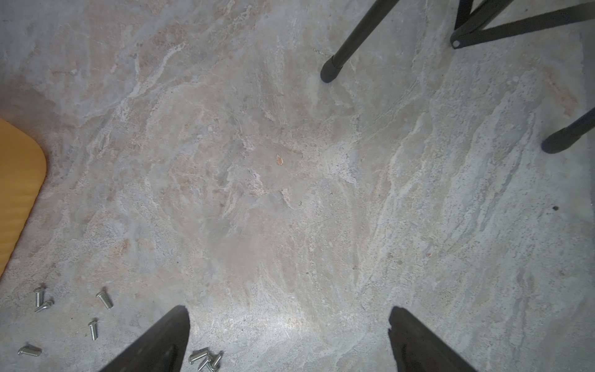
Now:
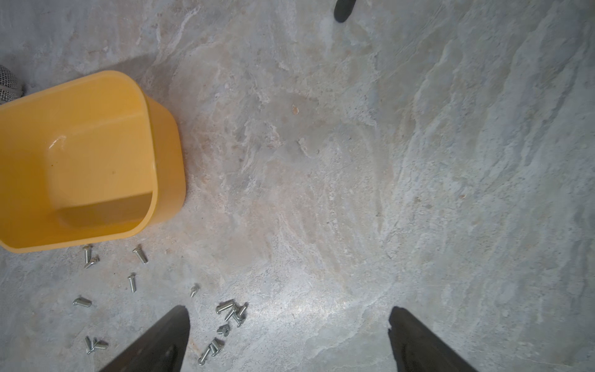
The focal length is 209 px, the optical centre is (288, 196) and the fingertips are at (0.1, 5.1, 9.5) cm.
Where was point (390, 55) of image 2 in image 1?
[370, 119]
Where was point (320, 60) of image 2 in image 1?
[305, 115]
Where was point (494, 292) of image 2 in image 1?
[452, 342]
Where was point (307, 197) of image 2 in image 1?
[288, 247]
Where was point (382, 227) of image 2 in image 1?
[358, 279]
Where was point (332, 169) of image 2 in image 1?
[313, 221]
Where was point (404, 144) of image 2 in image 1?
[380, 203]
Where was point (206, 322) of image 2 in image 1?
out of view
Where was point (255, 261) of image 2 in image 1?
[233, 308]
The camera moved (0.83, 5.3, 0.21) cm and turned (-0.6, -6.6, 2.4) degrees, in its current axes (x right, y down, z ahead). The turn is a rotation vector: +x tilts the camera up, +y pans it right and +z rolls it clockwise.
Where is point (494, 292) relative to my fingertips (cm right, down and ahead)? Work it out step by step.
In image 1: (452, 342)
Lens distortion: small, but non-square pixels can throw off triangulation
Estimated depth ~ 21.8 cm
Right of the camera ~ 21.7 cm
Down from the camera ~ 9.3 cm
Offset = (right, down, depth) - fingertips = (21.7, 9.3, 21.8) - (0.1, 5.1, 9.5) = (21.6, 4.2, 12.3) cm
Between the fingers? no
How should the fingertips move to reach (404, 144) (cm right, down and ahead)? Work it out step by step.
In image 1: (380, 203)
Lens distortion: small, but non-square pixels can throw off triangulation
Estimated depth ~ 22.9 cm
Right of the camera ~ 12.8 cm
Down from the camera ~ -5.4 cm
Offset = (right, down, depth) - fingertips = (12.8, -5.4, 22.9) - (0.1, 5.1, 9.5) = (12.7, -10.5, 13.4) cm
Between the fingers? no
